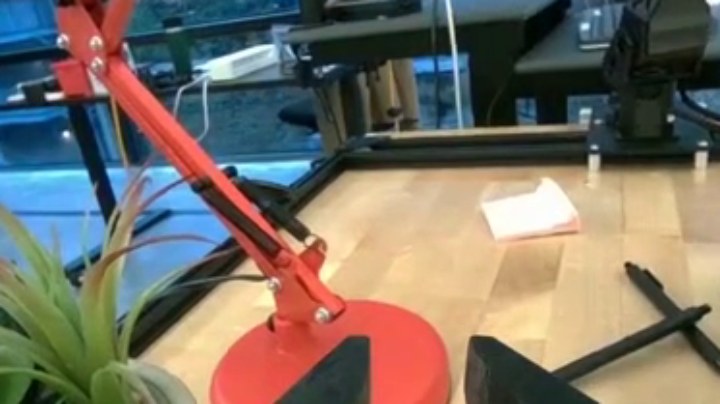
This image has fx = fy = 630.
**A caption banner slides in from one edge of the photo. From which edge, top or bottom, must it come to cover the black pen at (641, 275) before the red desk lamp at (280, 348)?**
Top.

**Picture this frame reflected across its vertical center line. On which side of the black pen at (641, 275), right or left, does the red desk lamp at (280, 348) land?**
Right.

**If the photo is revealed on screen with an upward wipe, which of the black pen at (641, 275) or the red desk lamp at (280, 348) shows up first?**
The red desk lamp.

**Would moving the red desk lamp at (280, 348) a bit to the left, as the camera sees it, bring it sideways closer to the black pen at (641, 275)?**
No.

